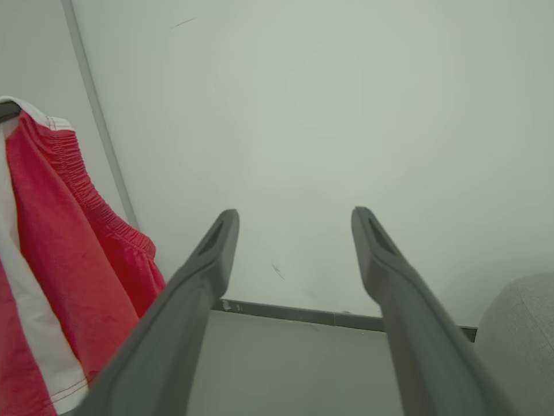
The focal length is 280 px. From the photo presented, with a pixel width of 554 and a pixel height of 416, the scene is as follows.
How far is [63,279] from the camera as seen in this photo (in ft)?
0.706

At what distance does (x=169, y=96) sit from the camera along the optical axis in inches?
31.74

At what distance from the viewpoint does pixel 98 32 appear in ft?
2.663

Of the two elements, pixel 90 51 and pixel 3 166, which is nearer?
pixel 3 166

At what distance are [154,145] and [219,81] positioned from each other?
0.965 feet

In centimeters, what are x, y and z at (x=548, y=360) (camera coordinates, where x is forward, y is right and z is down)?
(31.1, 32.5, 18.1)

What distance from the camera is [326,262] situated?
0.797 meters

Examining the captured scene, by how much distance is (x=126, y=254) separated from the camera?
11.16 inches

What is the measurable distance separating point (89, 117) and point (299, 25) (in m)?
0.672

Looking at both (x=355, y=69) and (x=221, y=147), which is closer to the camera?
(x=355, y=69)

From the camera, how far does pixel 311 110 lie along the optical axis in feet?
2.217

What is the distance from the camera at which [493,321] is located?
442 mm

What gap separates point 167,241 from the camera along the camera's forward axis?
3.239 feet

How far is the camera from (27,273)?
0.690 feet

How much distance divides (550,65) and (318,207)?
51.5 centimetres

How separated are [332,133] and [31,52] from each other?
781mm

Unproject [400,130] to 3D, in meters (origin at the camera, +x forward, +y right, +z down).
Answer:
(0.620, 0.263, -0.164)

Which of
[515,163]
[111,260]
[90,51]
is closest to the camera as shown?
[111,260]

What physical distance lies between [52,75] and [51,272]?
82.1cm

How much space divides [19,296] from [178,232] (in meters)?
0.764

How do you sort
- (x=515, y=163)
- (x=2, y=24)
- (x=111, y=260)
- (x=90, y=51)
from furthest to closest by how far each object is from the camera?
(x=90, y=51) → (x=2, y=24) → (x=515, y=163) → (x=111, y=260)

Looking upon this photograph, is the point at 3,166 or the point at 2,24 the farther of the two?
the point at 2,24

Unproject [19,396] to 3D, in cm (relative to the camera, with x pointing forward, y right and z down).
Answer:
(19.3, -19.0, 13.8)
